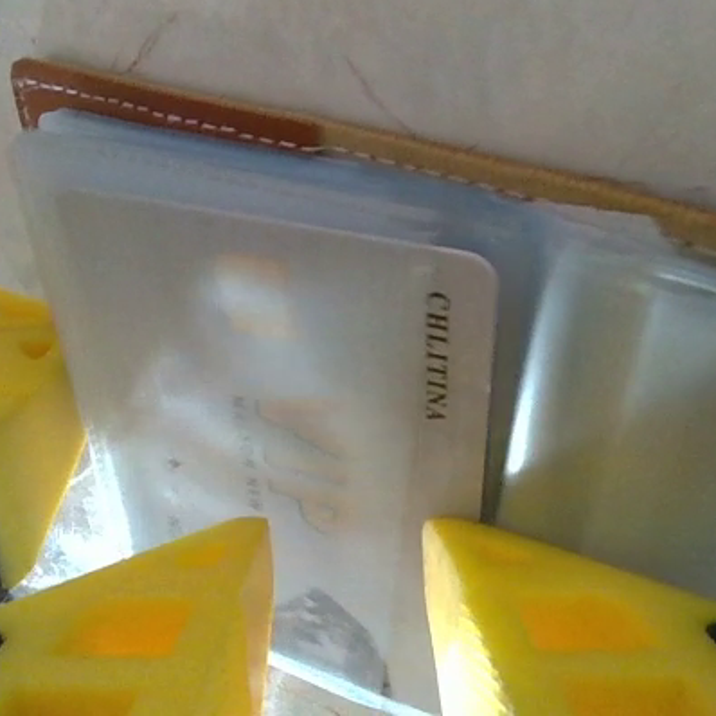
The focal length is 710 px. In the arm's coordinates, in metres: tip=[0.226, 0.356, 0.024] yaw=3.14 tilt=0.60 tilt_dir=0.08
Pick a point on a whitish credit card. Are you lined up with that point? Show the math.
Whitish credit card: at (313, 375)
Where the gripper would land, going straight down: (366, 533)
Gap right in the image ≈ -0.007 m
Gap up in the image ≈ 0.024 m
Image right, in the arm's axes = (cos(yaw), sin(yaw)) = (cos(3.14), sin(3.14)) = (-1.000, 0.002)
Image up, in the arm's axes = (-sin(yaw), cos(yaw)) = (-0.002, -1.000)
Move = gap right × image right + gap up × image up = -0.007 × (-1.000, 0.002) + 0.024 × (-0.002, -1.000) = (0.007, -0.024) m
New position = tip + move = (0.226, 0.356) + (0.007, -0.024) = (0.233, 0.332) m
Distance to move = √(0.007² + (-0.024)²) = 0.025 m
Lined up (within 0.02 m)? 0.025 ≥ 0.02, so no
